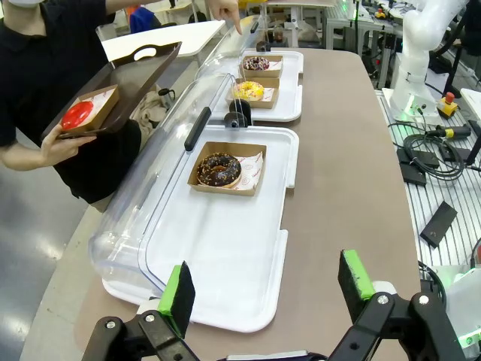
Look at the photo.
(1) How wide must the gripper open to fit around the chocolate donut?
Solution: Roughly 92 mm.
